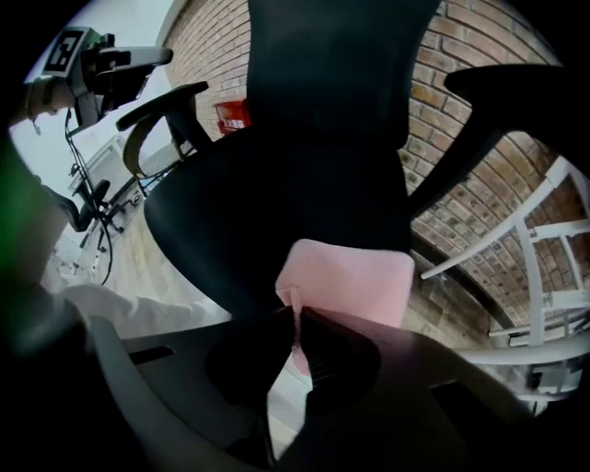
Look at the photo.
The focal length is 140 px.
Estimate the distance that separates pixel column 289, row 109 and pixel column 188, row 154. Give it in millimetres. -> About 601mm.
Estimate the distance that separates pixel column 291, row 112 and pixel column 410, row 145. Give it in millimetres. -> About 398mm.
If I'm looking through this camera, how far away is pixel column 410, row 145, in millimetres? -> About 336mm.
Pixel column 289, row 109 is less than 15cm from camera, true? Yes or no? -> No.
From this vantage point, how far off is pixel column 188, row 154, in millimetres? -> About 564mm.
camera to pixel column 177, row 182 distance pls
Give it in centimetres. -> About 22.3cm.
